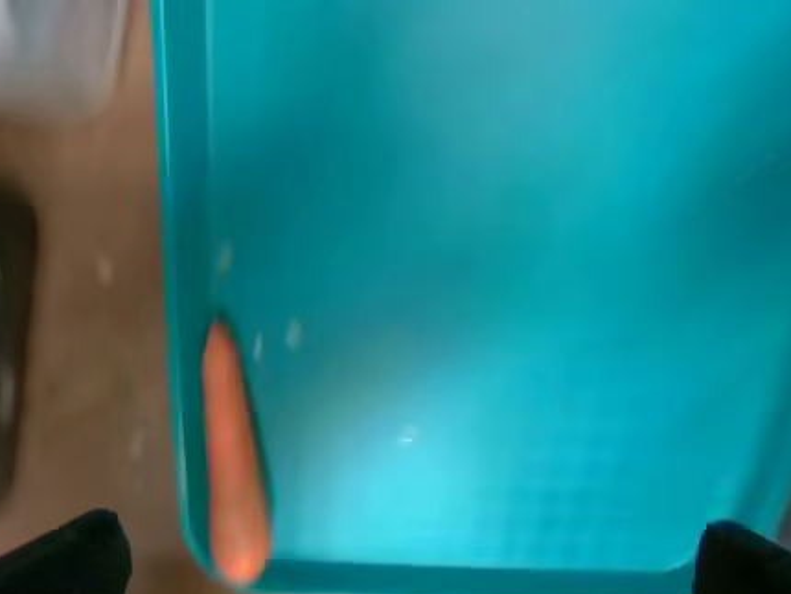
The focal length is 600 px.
How much is the width of the carrot @ (241,539) in cm? Answer in a sentence.
It's about 2.1 centimetres across.
Find the distance between the carrot @ (241,539) and the camera. I need it in cm. Tell me briefly.
Around 28.2 centimetres.
what length is the carrot @ (241,539)
I need it in cm. Tell me briefly.
Approximately 12.2 centimetres.
